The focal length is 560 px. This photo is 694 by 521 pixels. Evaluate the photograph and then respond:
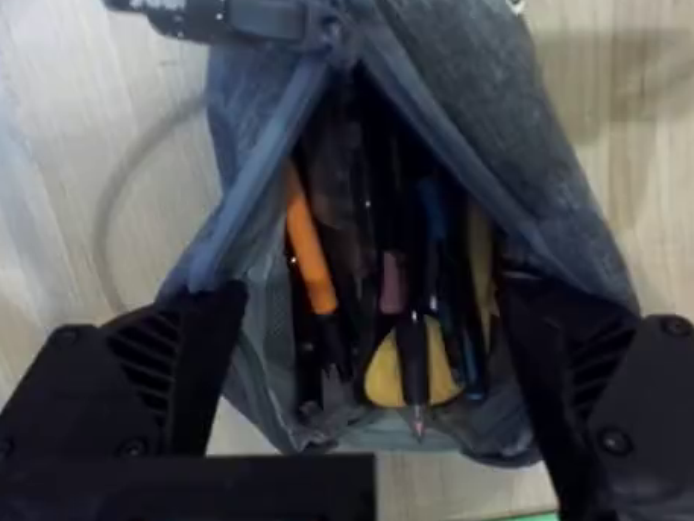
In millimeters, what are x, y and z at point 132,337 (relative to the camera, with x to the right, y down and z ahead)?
(-56, 20, 148)

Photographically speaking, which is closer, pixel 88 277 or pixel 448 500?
pixel 88 277

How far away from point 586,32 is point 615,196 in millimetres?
63

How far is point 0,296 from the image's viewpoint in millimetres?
255

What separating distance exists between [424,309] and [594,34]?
0.119m

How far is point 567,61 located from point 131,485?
0.191 meters

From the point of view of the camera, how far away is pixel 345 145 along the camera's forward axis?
0.681 feet

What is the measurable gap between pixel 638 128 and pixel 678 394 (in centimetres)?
12.7

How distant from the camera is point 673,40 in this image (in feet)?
0.635

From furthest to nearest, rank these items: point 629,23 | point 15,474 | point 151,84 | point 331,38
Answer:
point 151,84 → point 629,23 → point 331,38 → point 15,474

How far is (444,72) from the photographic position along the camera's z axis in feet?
0.550

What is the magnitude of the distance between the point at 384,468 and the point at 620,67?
20.3 centimetres

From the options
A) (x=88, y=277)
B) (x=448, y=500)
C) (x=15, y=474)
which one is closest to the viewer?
(x=15, y=474)

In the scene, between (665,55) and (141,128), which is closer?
(665,55)

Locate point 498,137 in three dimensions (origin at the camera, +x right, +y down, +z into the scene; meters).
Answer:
(0.047, -0.038, 0.169)

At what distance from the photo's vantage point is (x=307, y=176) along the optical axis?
8.59 inches

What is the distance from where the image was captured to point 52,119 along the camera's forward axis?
0.224 meters

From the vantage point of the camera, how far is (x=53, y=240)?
243 millimetres

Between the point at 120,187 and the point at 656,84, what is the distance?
0.212m

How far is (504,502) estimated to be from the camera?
0.893ft

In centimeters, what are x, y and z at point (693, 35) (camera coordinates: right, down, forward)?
(12.3, -8.0, 19.2)

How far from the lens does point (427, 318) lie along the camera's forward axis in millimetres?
222

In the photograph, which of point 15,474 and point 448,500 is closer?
point 15,474
